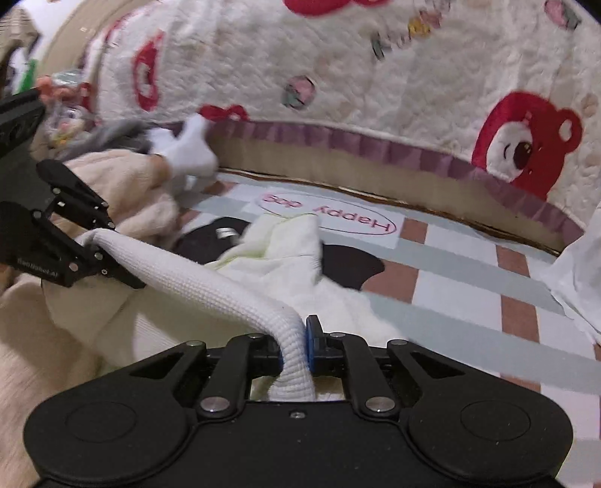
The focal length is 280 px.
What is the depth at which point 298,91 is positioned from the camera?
0.475 meters

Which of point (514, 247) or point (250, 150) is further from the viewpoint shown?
point (250, 150)

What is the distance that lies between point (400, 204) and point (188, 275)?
0.484m

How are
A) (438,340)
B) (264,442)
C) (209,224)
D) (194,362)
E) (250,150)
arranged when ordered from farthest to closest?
(250,150), (209,224), (438,340), (194,362), (264,442)

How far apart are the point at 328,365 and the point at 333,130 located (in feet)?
1.631

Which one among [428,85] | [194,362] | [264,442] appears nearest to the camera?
[264,442]

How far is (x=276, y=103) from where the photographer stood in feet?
1.676

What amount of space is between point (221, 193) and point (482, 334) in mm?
548

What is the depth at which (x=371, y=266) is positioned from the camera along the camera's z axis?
390mm

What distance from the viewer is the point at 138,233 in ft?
1.218

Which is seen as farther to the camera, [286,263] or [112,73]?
[112,73]

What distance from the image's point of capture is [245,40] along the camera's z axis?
442mm

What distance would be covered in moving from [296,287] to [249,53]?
49.3cm

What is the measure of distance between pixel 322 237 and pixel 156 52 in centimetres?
68.3

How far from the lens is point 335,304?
0.277 meters

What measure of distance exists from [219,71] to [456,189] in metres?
0.557

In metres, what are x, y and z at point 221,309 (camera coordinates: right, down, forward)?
(-0.034, 0.022, 0.122)

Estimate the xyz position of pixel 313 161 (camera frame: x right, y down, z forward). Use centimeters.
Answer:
(3.4, -21.1, 56.5)

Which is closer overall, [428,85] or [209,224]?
[428,85]

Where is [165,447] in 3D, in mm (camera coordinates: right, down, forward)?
(-25, 36, 41)

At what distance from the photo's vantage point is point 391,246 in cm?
42.4

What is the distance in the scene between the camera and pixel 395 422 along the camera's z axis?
0.171 feet

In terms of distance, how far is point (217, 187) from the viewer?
60.2 centimetres
